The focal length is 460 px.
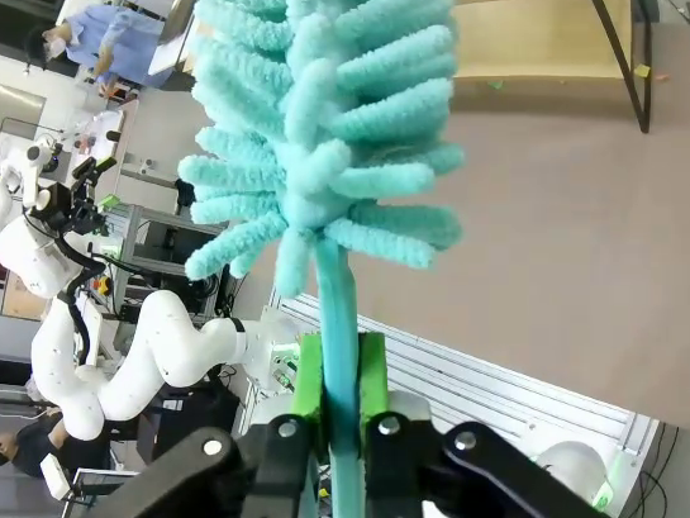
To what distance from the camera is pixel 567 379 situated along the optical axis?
1.995ft

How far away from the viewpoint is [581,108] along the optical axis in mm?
640

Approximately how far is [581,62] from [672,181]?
222mm

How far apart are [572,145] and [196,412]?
231.3 cm

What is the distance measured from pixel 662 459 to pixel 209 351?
1418 mm

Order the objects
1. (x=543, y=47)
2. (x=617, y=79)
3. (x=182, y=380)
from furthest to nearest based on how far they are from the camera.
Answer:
(x=182, y=380) > (x=543, y=47) > (x=617, y=79)

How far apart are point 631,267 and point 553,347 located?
6.54 inches

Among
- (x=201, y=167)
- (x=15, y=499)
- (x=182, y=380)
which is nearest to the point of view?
(x=201, y=167)

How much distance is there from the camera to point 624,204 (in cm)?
58.3

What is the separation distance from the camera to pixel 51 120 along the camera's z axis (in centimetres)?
492.3

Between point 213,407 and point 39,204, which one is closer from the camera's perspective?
point 39,204

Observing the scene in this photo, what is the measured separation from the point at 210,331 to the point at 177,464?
98.1cm

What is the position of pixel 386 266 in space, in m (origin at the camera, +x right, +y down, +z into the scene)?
(0.080, 0.015, 0.871)

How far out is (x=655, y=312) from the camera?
53.4cm

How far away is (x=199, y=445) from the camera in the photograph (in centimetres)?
9.4

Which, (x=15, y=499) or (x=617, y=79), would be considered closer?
(x=617, y=79)

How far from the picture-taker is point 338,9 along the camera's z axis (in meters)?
0.094

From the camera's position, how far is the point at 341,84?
0.095 metres

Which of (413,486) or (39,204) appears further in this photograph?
(39,204)

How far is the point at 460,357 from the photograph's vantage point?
2.928 feet

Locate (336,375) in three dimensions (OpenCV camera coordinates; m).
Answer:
(-0.002, 0.031, 0.120)

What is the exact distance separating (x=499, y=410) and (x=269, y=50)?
0.855 m

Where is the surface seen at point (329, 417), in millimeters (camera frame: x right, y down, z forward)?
(-4, 44, 122)
